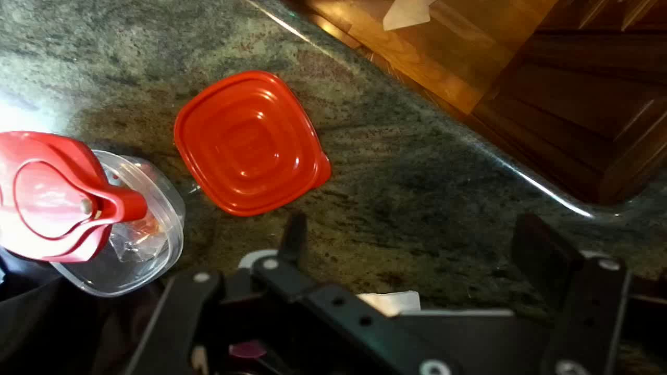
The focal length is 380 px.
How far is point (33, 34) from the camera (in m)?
0.43
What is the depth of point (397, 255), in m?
0.49
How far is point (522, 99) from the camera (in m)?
0.93
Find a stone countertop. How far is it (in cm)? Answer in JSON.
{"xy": [411, 172], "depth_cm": 44.5}
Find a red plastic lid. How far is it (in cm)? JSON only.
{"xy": [250, 145], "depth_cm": 45.0}
